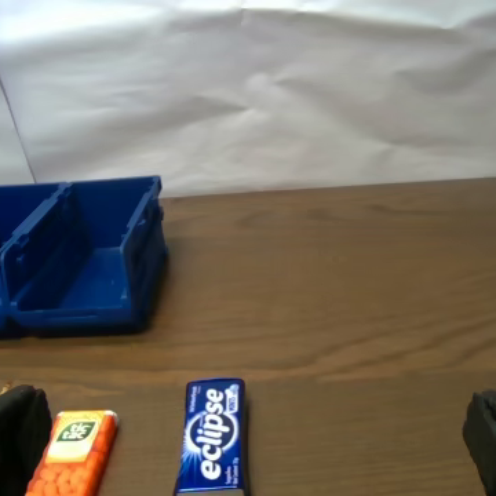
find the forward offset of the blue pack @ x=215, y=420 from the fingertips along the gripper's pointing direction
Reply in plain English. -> Estimated 11.3 centimeters.
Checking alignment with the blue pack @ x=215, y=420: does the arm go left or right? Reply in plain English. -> Hmm, left.
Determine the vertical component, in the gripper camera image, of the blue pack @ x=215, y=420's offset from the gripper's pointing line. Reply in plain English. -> Move 14.0 centimeters down.
